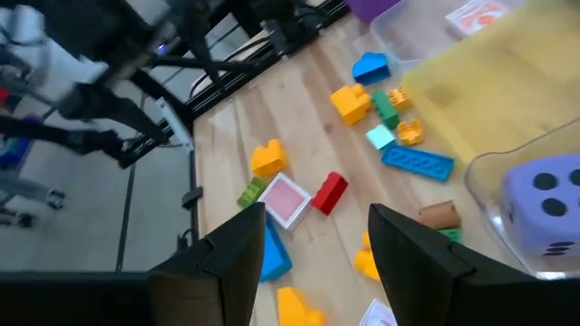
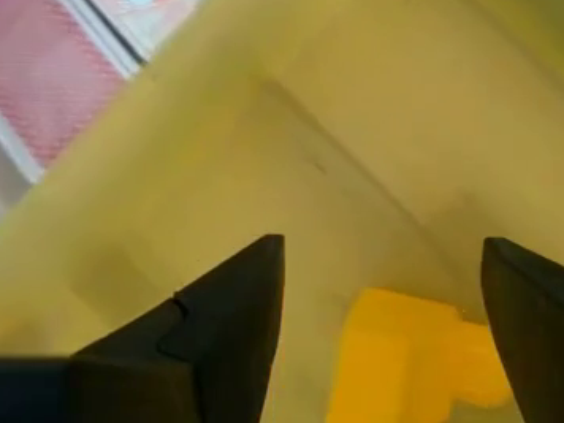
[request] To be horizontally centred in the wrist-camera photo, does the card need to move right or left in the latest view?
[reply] right
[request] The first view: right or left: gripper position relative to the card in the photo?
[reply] left
